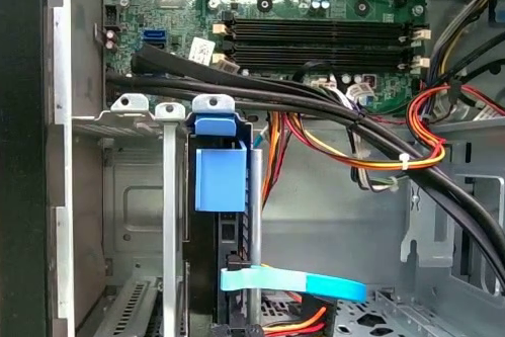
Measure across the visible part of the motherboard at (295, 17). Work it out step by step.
Real span ≈ 23.0 cm
Edges: (106, 1), (413, 28)
Apparent span = √((413 − 106)² + (28 − 1)²) = 308 px
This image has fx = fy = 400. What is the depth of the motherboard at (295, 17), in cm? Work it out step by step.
Distance = focal length × real span ÷ apparent span = 400 × 23.0 ÷ 308 = 29.9 cm
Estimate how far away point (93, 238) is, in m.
0.276
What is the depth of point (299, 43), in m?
0.301
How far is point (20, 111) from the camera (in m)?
0.146
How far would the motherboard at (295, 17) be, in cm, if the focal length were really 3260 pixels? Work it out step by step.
Distance = focal length × real span ÷ apparent span = 3260 × 23.0 ÷ 308 = 243.4 cm
